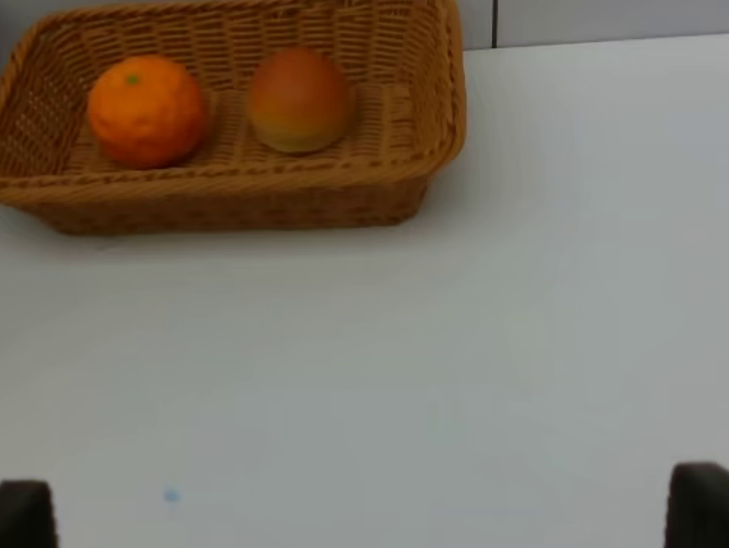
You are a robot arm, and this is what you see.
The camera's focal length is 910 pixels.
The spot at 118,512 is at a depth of 395 mm.
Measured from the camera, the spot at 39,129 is 557 mm away.
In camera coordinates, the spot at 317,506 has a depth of 390 mm.
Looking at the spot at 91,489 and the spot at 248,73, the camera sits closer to the spot at 91,489.
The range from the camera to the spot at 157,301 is 482 mm.
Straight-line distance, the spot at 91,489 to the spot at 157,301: 114 mm.
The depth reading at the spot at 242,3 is 573 mm.
